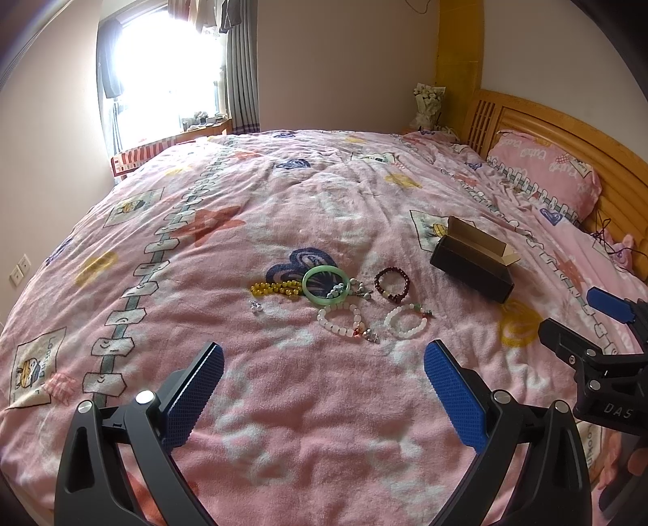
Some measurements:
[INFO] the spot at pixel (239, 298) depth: 1 ft
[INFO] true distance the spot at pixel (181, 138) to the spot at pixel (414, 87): 7 ft
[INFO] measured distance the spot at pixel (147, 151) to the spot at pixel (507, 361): 8 ft
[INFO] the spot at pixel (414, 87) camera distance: 5 ft
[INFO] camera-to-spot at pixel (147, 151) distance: 5 ft
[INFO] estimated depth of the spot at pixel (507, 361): 1 ft
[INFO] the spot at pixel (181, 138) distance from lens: 5 ft
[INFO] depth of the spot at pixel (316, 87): 5 ft
